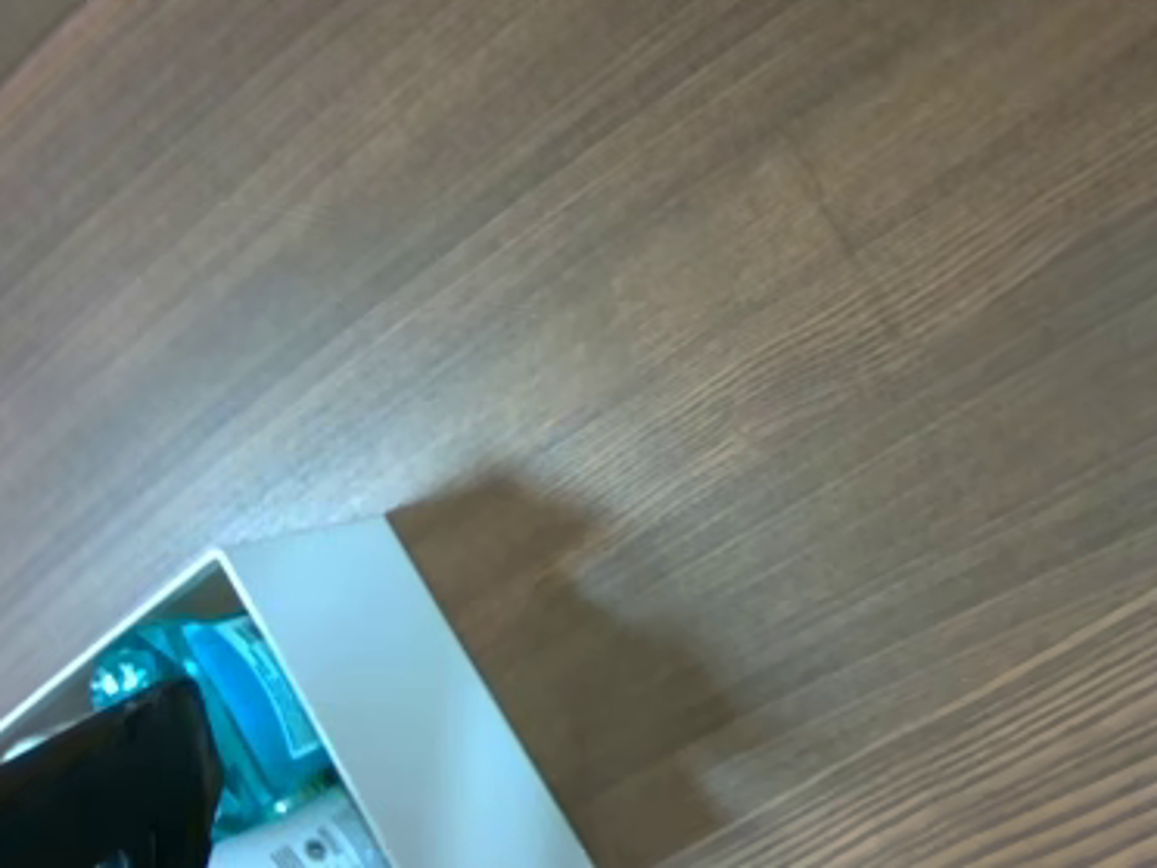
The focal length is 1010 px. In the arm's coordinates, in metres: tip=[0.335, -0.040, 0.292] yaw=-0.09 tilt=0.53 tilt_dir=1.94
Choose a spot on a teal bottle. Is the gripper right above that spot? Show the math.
Teal bottle: at (275, 763)
Spot straight below the gripper: (928, 481)
Error right in the picture ≈ -0.214 m
Error up in the picture ≈ -0.094 m
Picture right, in the arm's axes = (cos(yaw), sin(yaw)) = (cos(-0.09), sin(-0.09)) = (0.996, -0.090)
Picture up, in the arm's axes = (-sin(yaw), cos(yaw)) = (0.090, 0.996)
Move = error right × picture right + error up × picture up = -0.214 × (0.996, -0.090) + (-0.094) × (0.090, 0.996) = (-0.222, -0.074) m
Target = tip + move = (0.335, -0.040) + (-0.222, -0.074) = (0.113, -0.114) m
Distance to move = √((-0.222)² + (-0.074)²) = 0.234 m
Lined up (within 0.02 m)? 0.234 ≥ 0.02, so no
